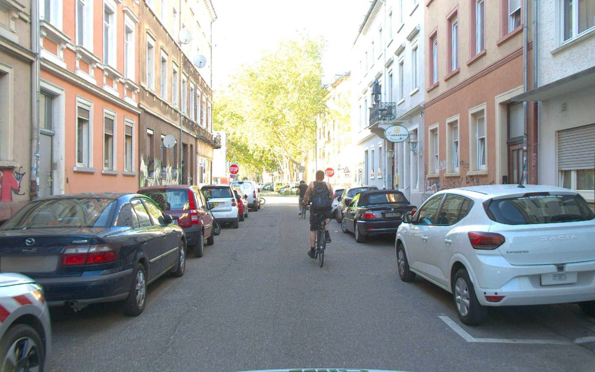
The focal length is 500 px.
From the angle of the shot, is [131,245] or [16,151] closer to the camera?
[131,245]

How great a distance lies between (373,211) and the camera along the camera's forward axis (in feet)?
43.0

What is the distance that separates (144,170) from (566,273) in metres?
18.5

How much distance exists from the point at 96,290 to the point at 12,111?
7686 millimetres

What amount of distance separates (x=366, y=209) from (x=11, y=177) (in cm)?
837

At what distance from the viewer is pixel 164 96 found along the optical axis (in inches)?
1003

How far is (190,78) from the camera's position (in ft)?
104

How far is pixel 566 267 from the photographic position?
5.23m

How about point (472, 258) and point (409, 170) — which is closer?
point (472, 258)

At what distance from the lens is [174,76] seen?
28.0 metres

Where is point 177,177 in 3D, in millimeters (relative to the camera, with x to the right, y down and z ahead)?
(-6989, -287, 28085)

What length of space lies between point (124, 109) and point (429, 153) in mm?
12039

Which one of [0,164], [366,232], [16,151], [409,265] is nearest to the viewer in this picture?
[409,265]

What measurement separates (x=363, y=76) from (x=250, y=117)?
32.1m

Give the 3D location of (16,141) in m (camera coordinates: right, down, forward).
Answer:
(-6.40, -0.88, 11.21)

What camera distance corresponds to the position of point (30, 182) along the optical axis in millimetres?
11797

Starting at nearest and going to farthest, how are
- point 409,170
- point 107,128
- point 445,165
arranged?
point 107,128 → point 445,165 → point 409,170

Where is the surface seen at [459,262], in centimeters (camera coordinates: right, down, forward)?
(191, 92, 609)

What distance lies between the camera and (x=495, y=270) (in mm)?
5304

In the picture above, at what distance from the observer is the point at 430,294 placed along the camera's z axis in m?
7.10

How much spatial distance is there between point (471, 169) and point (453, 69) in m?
4.00

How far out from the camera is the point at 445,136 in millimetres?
18298

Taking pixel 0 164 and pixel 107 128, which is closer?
pixel 0 164
